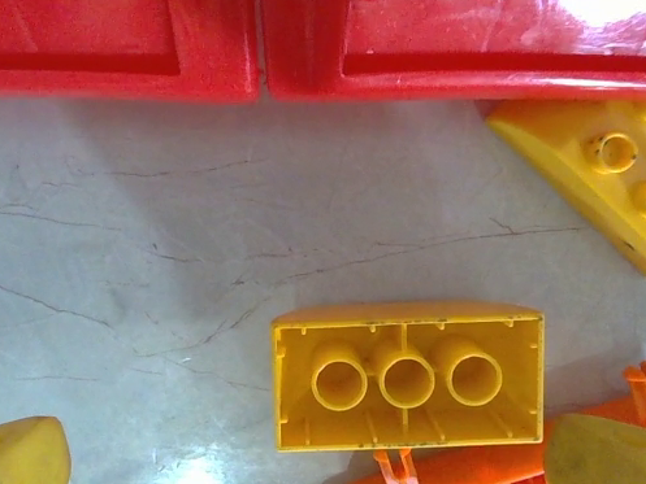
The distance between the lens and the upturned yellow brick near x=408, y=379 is 0.13 meters.
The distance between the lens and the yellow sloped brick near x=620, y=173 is 0.12 meters.
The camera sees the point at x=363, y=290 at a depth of 0.14 meters.
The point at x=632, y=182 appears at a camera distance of 0.12 meters.
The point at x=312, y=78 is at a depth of 0.10 meters.
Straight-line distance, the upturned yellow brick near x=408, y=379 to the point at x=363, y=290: 0.03 meters.
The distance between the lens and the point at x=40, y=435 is 0.08 meters.
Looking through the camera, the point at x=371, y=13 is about 0.09 meters away.
